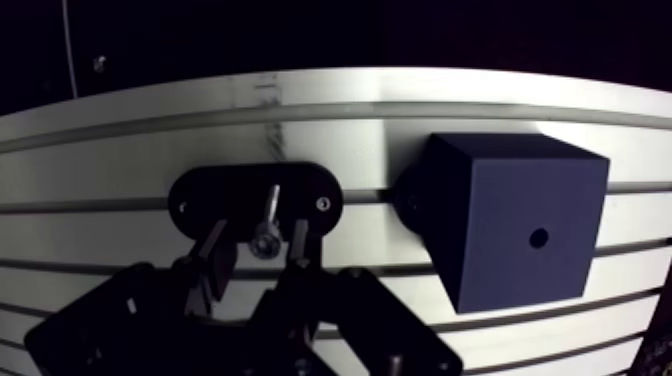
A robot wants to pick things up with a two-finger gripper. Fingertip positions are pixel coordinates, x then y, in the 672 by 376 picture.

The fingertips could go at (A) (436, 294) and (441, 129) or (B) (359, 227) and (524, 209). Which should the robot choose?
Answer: A

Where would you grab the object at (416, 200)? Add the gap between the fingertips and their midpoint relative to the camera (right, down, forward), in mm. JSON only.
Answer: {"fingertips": [[436, 294], [465, 128]], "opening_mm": 89, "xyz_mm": [60, 10, 184]}

